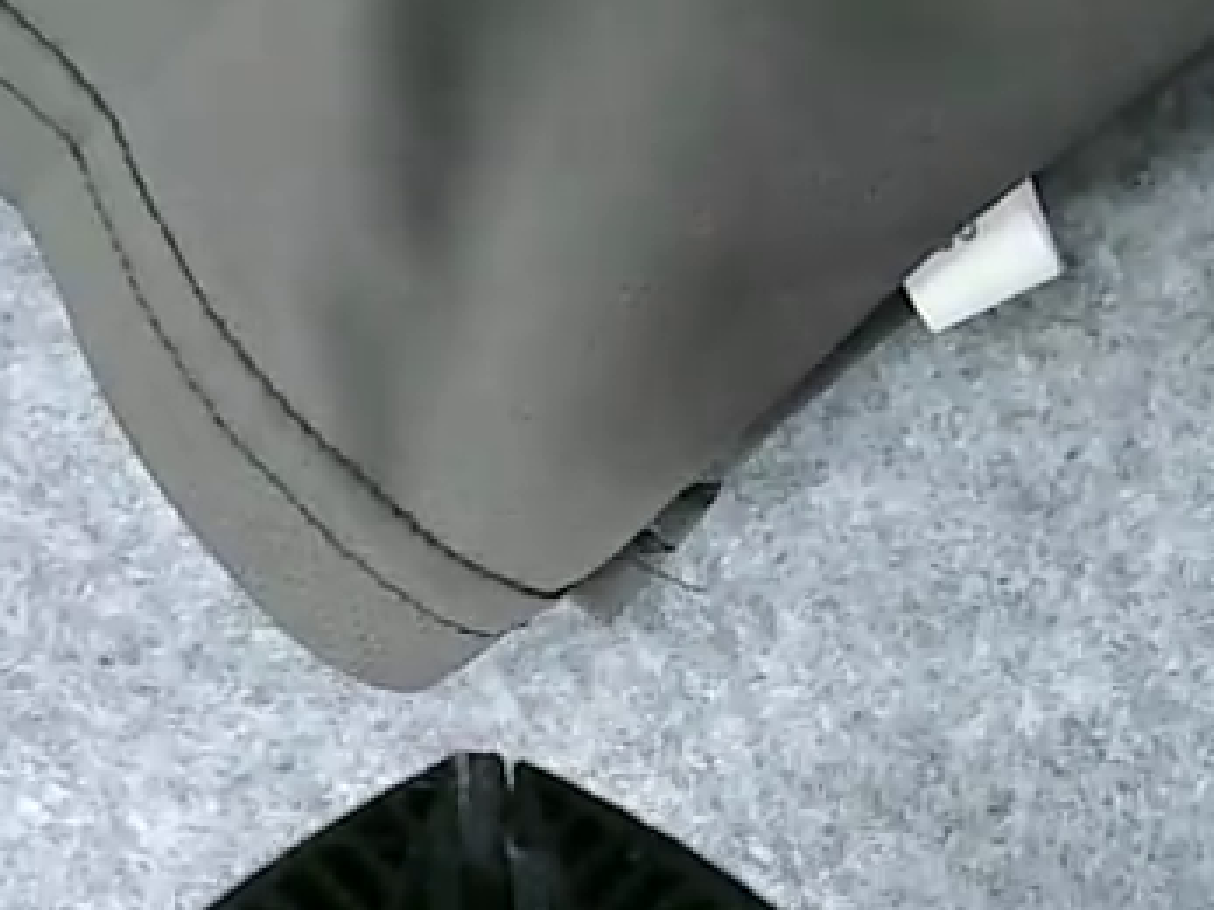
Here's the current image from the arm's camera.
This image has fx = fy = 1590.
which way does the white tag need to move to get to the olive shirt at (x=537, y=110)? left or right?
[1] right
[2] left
[2] left
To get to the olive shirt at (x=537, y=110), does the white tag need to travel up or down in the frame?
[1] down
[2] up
[2] up
